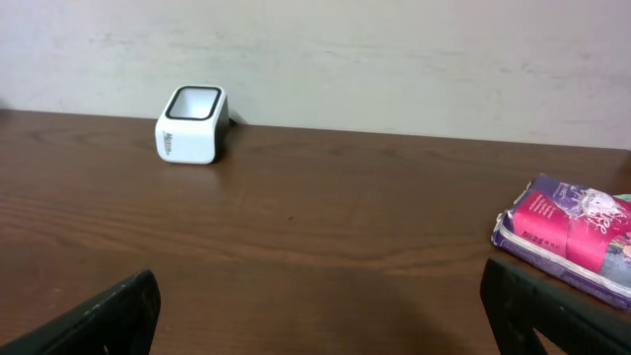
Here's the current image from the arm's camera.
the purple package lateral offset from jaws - 243 millimeters right
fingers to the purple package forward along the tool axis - 189 millimeters
